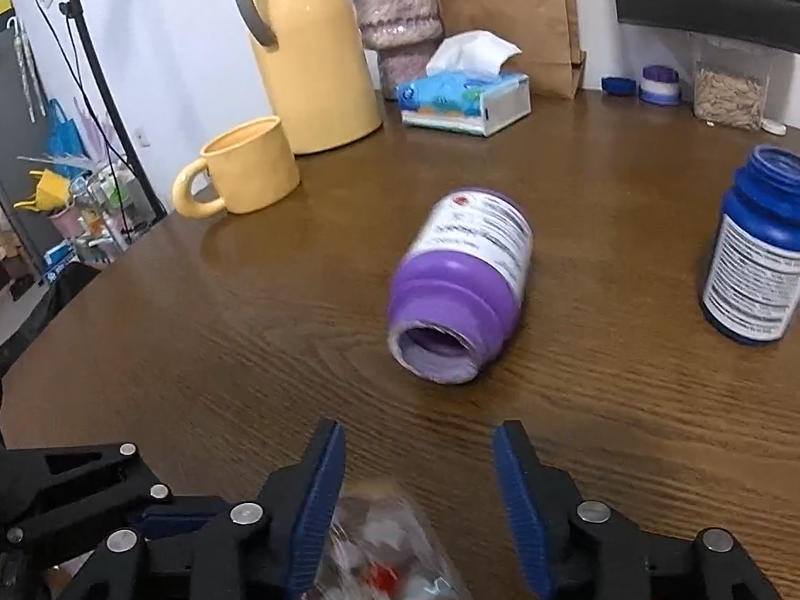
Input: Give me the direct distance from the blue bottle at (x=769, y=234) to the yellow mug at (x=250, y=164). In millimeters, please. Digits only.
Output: 427
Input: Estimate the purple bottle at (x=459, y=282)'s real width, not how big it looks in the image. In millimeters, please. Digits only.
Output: 61
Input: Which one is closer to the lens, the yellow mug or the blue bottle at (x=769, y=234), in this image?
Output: blue bottle
